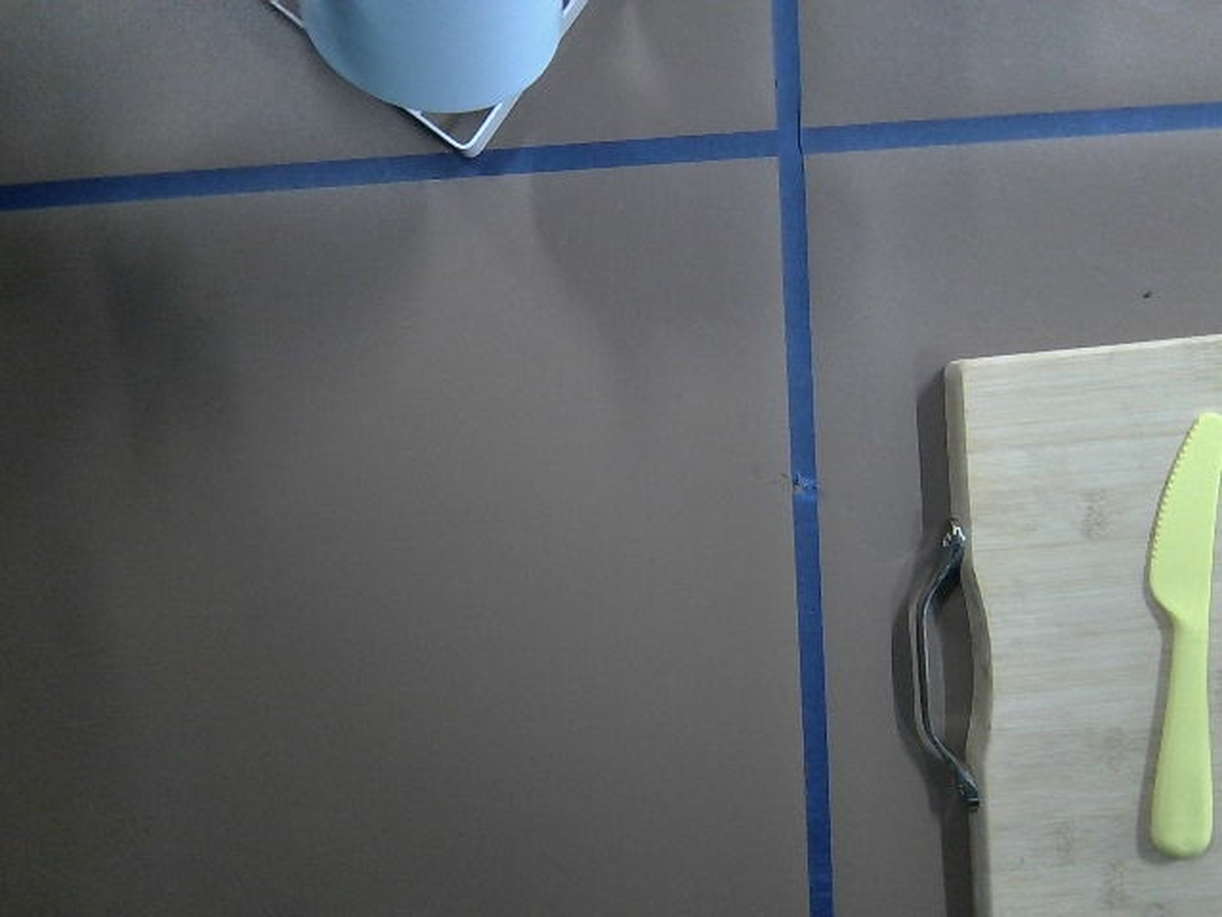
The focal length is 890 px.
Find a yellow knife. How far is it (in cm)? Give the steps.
Location: (1180, 545)
Edges: (1176, 856), (1187, 432)
Span in pixels = √((1187 - 1176)² + (856 - 432)²) = 424 px
Physical span ≈ 16.6 cm
Distance from the camera = focal length · physical span / span in pixels = 890 · 16.6 / 424 = 34.8 cm
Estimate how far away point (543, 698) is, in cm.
36.1
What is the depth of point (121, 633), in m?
0.358
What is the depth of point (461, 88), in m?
0.244
